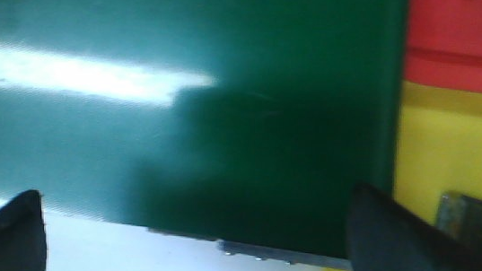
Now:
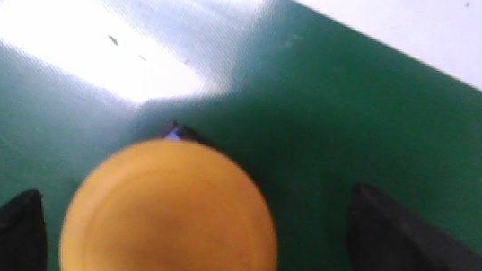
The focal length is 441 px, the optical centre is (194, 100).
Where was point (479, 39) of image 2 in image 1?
out of view
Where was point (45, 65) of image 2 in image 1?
out of view
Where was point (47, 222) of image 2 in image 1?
on the gripper
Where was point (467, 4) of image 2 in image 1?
out of view
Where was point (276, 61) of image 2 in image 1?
out of view
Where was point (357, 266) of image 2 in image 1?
on the gripper
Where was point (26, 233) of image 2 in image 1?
on the gripper
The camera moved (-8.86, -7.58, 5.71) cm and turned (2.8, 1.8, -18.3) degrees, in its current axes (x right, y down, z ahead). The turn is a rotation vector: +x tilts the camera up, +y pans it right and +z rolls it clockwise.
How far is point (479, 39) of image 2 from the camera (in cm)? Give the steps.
In image 1: out of view, so can't triangulate
Depth by eye ≈ 22.5 cm
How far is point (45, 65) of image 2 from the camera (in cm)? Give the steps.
In image 1: out of view, so can't triangulate
Depth by eye ≈ 15.2 cm
